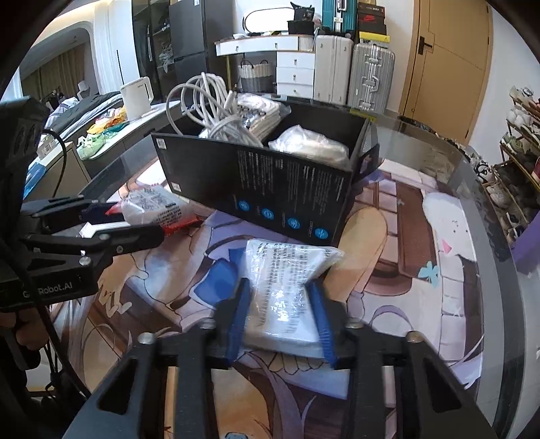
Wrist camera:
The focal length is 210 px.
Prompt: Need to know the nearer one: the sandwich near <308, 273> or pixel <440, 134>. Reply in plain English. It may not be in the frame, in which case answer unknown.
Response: unknown

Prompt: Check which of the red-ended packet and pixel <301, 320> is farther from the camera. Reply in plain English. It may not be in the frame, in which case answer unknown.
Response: When the red-ended packet and pixel <301, 320> are compared by camera distance, the farther is the red-ended packet.

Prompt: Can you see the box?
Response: Yes.

